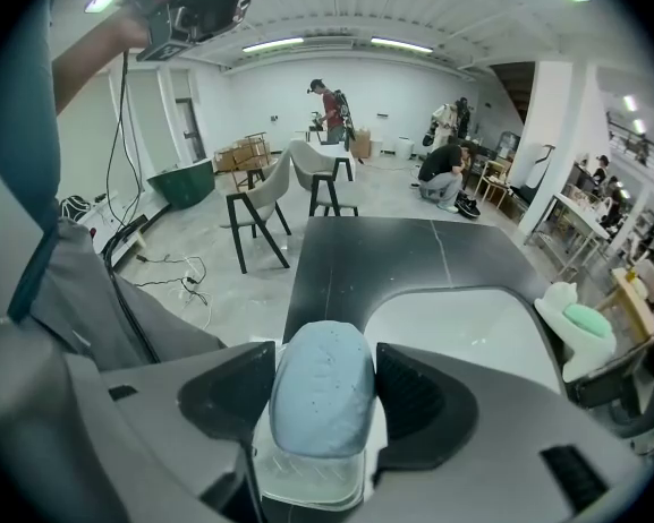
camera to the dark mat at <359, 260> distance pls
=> about 0.26 m
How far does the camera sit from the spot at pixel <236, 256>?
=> about 1.36 m
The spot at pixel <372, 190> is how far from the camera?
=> about 2.25 m
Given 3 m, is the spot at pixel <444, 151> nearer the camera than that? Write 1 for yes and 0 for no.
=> 1
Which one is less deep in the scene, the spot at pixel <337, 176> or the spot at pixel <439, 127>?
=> the spot at pixel <337, 176>
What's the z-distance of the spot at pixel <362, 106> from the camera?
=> about 3.37 m
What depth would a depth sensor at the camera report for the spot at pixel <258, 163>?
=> about 2.34 m
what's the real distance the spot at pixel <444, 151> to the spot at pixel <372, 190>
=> about 1.06 m
